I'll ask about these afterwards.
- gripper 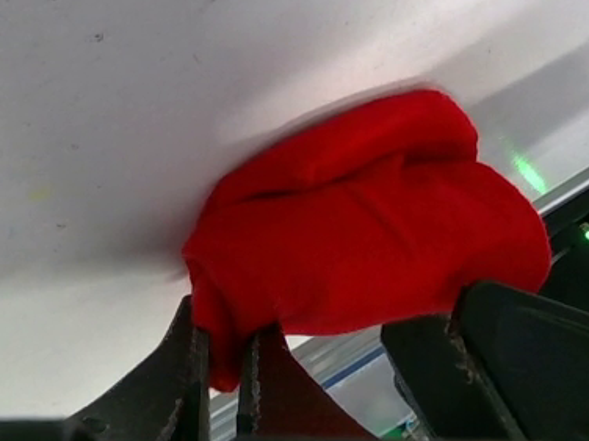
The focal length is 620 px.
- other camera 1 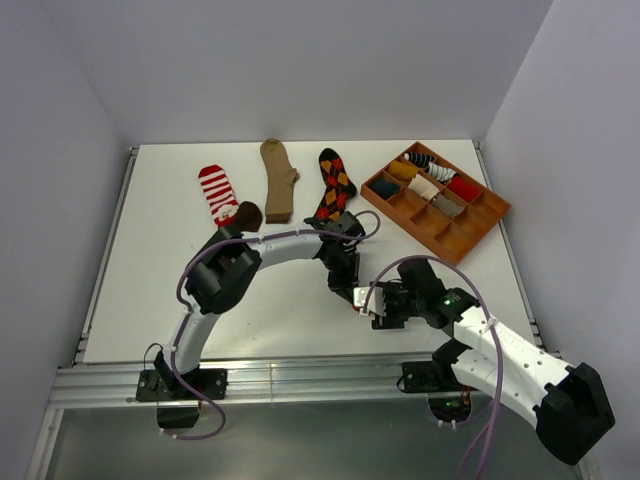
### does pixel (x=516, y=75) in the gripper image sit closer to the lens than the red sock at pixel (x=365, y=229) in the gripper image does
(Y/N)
N

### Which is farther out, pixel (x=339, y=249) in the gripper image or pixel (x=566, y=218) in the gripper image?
pixel (x=566, y=218) in the gripper image

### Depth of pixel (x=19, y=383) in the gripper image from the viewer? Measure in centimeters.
15.3 centimetres

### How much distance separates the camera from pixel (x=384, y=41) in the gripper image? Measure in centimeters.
12.9 centimetres

